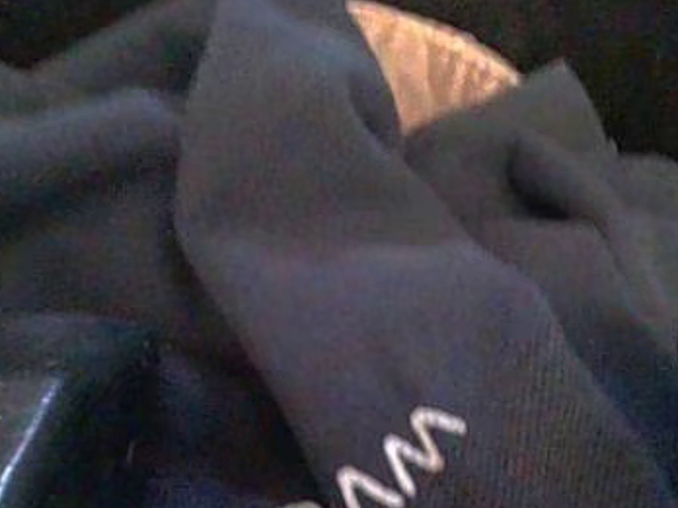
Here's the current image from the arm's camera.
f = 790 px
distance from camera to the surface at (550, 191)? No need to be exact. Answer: It's roughly 13 centimetres from the lens.
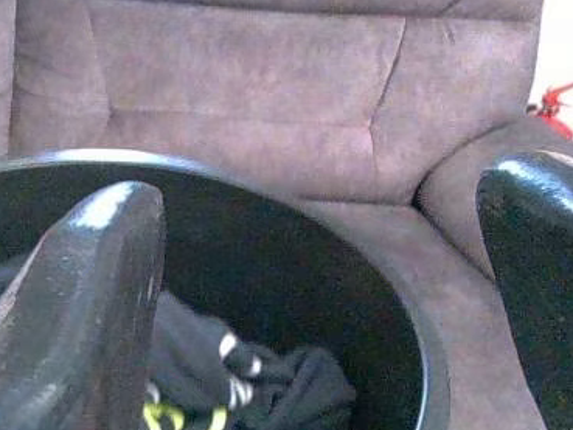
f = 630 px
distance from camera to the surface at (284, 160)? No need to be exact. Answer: It's roughly 102 centimetres from the lens.
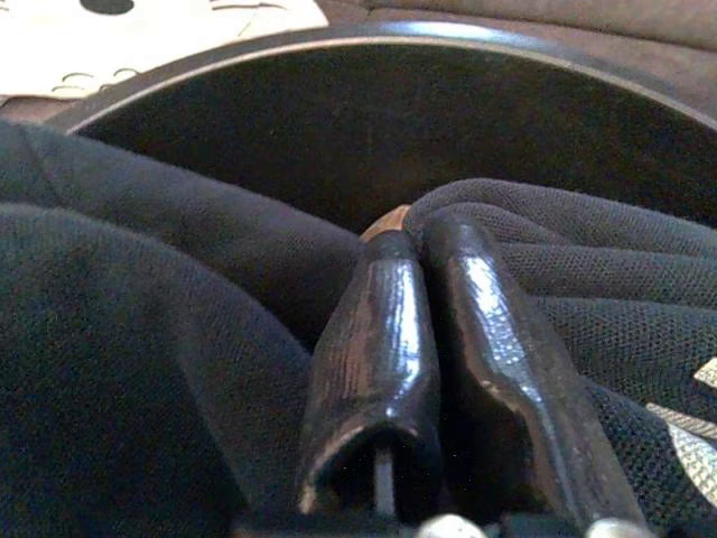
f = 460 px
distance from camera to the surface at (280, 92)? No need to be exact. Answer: It's roughly 17 centimetres from the lens.
